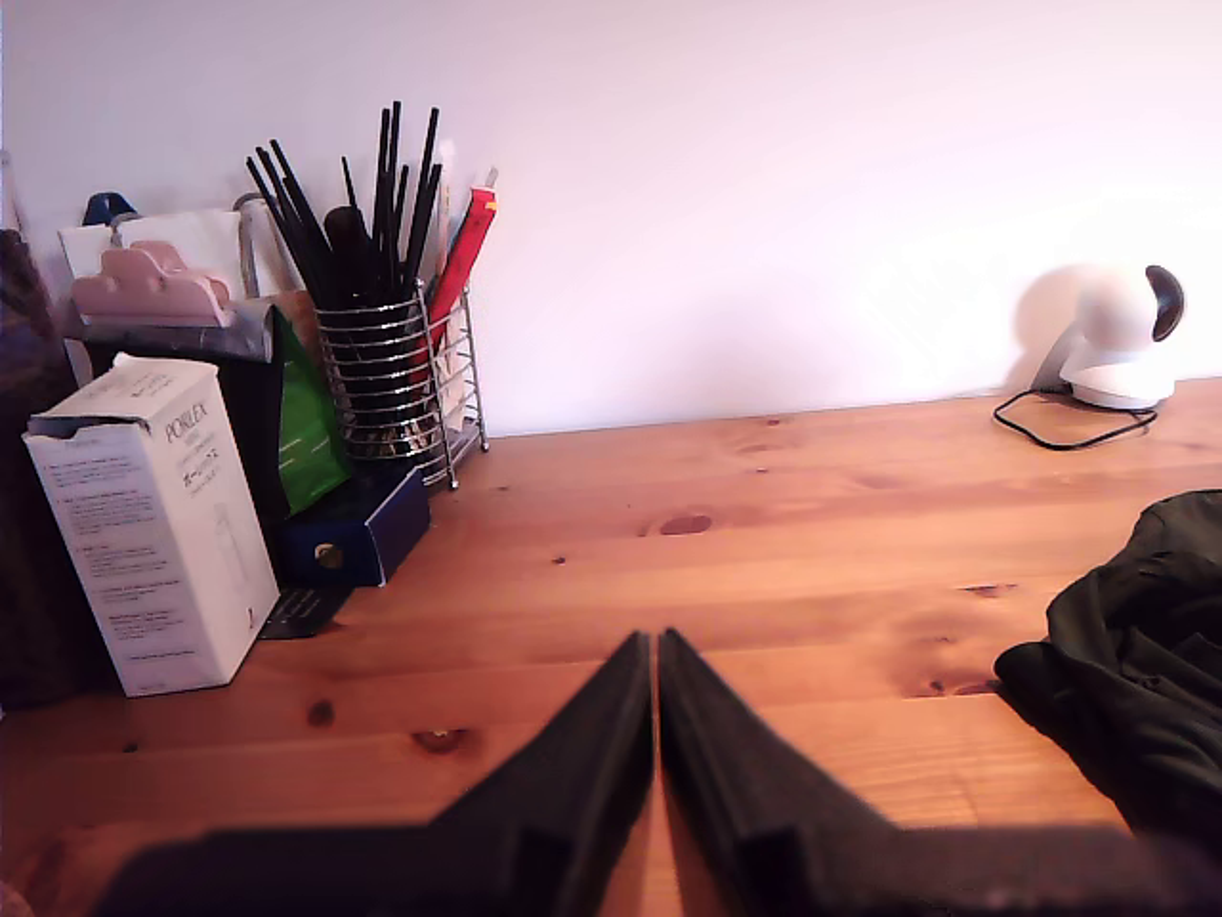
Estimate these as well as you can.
Euclidean distance the white carton at column 159, row 518 to the underwear at column 1127, row 652 ... 44.9 centimeters
the white carton at column 159, row 518 camera distance ... 40.3 centimeters
